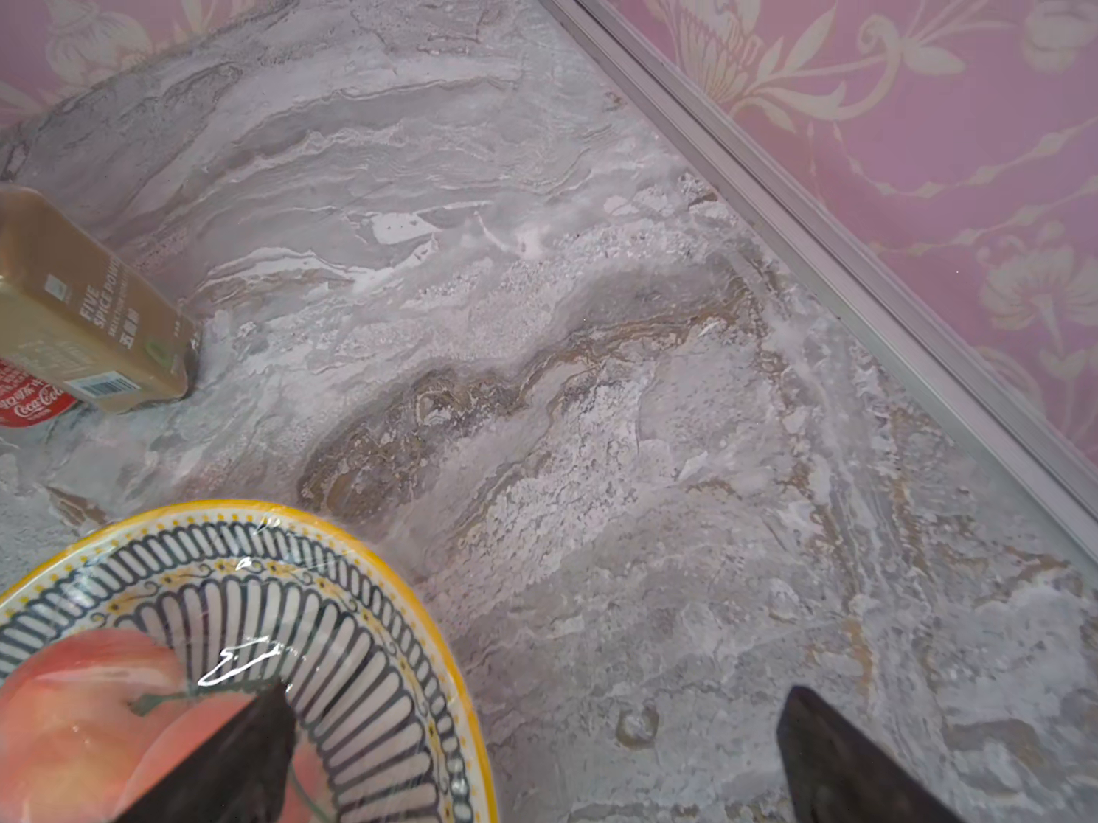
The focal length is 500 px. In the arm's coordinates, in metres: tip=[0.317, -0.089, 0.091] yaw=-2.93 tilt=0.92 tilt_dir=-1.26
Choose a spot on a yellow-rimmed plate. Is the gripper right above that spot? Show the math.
Yellow-rimmed plate: at (357, 613)
Where the gripper would land: (563, 706)
Error right in the image ≈ -0.070 m
Error up in the image ≈ 0.026 m
Image right, in the arm's axes = (cos(yaw), sin(yaw)) = (cos(-2.93), sin(-2.93)) = (-0.978, -0.210)
Image up, in the arm's axes = (-sin(yaw), cos(yaw)) = (0.210, -0.978)
Move = error right × image right + error up × image up = -0.070 × (-0.978, -0.210) + 0.026 × (0.210, -0.978) = (0.074, -0.011) m
Goal = tip + move = (0.317, -0.089) + (0.074, -0.011) = (0.391, -0.100) m
Length of the move = √(0.074² + (-0.011)²) = 0.075 m
Lined up (within 0.02 m)? 0.075 ≥ 0.02, so no
